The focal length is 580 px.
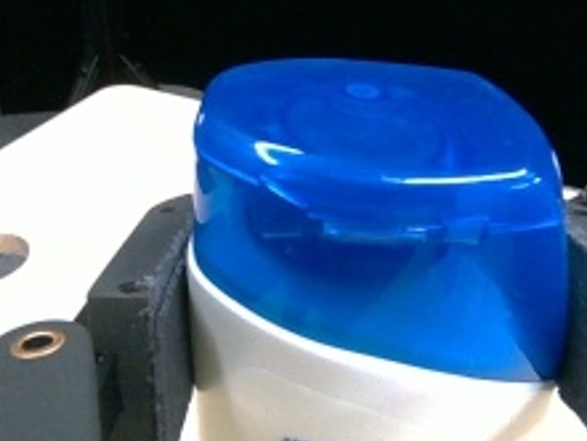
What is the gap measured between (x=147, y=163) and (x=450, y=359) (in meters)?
0.399

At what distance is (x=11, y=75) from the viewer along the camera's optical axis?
1459 mm

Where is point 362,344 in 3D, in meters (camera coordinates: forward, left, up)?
(0.071, -0.009, -0.015)

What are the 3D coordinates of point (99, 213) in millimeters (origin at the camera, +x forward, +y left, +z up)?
(394, 130, 5)

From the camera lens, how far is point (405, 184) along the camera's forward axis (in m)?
0.064

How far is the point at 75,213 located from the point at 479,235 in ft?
1.199

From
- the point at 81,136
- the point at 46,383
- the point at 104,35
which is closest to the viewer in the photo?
the point at 46,383

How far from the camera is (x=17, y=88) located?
1485 mm

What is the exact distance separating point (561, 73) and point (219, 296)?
90.2 cm

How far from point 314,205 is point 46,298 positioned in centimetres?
30.4

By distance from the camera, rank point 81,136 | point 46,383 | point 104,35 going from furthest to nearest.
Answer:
point 104,35 > point 81,136 > point 46,383

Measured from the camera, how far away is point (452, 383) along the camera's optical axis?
0.073m

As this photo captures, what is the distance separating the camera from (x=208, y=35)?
4.150 ft

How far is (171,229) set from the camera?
8.8 cm

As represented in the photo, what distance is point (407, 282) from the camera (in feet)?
0.224

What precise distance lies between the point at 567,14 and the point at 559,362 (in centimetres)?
86.7

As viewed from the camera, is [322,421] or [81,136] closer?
[322,421]

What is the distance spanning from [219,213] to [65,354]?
0.024 m

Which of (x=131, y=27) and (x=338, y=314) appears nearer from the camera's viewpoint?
(x=338, y=314)

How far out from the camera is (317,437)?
0.249ft

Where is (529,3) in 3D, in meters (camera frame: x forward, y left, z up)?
(0.829, -0.352, 0.322)

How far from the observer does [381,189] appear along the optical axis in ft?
0.210

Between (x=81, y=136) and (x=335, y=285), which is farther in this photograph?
(x=81, y=136)
